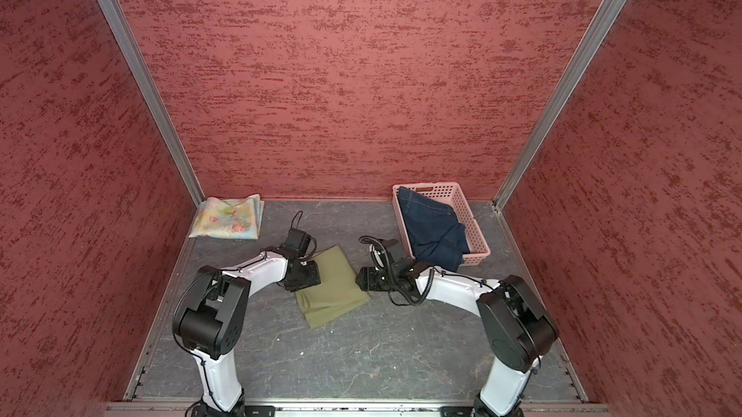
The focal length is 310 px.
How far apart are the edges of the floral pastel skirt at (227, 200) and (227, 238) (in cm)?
18.7
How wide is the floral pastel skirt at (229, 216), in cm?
23.9
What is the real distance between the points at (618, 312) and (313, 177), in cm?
96.2
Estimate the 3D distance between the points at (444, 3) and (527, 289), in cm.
69.0
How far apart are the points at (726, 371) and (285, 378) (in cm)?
86.7
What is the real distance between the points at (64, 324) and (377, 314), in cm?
75.0
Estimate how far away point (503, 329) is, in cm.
48.8
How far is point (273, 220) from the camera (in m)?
1.180
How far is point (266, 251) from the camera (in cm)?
70.9
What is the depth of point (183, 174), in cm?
114.7
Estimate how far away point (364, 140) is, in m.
1.061
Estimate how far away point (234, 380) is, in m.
0.636
